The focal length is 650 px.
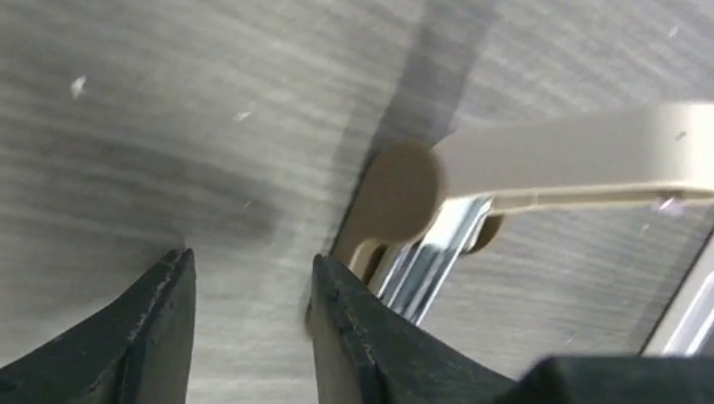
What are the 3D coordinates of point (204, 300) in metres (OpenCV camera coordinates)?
(-0.037, 0.024, 0.155)

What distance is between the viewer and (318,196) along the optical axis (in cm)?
16.3

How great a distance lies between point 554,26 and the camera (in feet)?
0.626

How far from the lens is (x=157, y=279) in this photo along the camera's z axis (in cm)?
12.0

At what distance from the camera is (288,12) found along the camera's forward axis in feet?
0.452

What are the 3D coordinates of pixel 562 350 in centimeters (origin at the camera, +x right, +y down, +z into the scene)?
(7.9, 5.9, 27.1)

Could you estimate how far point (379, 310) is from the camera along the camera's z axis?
0.108 metres

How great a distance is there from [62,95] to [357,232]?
0.081 m

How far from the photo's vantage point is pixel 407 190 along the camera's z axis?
161 millimetres

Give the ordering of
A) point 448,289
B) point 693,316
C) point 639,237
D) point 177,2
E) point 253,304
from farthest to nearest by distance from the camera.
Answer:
point 693,316 → point 639,237 → point 448,289 → point 253,304 → point 177,2

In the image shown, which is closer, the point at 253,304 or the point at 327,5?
the point at 327,5

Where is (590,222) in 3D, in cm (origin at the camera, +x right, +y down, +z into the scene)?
(8.1, 0.7, 24.4)

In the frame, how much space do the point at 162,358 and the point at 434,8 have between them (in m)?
0.109

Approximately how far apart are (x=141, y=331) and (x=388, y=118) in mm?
94

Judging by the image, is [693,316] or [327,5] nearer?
[327,5]

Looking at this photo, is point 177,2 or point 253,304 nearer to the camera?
point 177,2

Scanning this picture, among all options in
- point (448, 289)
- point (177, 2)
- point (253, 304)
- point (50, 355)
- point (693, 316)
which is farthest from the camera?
point (693, 316)

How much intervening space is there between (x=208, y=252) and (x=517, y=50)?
0.102 meters

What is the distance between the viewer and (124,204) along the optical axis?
132 mm

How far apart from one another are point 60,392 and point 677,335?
295 millimetres

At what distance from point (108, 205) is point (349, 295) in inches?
2.15

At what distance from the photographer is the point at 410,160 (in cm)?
16.3

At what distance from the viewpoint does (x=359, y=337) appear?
0.313ft
